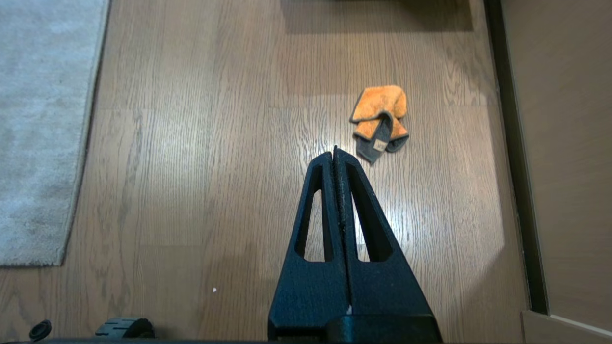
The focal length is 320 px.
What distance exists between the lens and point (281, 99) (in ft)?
2.30

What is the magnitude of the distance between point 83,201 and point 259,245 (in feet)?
1.28

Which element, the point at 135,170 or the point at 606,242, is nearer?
the point at 606,242

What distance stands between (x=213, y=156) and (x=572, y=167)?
65.7 centimetres

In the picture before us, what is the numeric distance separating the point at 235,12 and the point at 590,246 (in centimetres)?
83.9

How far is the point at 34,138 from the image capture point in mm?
687

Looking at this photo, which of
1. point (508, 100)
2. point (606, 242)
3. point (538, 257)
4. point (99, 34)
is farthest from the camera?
point (99, 34)

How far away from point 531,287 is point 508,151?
0.895 ft

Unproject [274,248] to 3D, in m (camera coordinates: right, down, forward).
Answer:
(-0.065, 0.151, 0.629)

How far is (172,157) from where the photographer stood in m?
0.68

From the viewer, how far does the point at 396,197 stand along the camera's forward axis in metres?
0.65

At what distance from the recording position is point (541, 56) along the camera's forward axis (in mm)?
567

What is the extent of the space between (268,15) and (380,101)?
1.144 ft

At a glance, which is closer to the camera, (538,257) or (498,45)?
(538,257)

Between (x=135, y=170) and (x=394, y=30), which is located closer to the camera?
(x=135, y=170)

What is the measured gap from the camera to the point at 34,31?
749 millimetres

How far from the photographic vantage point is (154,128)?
69.3 cm

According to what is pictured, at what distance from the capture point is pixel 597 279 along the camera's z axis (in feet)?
1.50

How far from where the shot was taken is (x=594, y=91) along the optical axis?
1.532 ft

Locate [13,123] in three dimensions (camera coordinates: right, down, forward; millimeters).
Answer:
(-656, -108, 696)

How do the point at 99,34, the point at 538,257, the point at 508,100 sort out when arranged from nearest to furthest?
the point at 538,257 → the point at 508,100 → the point at 99,34

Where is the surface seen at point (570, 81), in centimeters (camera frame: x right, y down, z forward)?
(43.4, -14.8, 50.8)

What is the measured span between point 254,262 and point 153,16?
0.63m
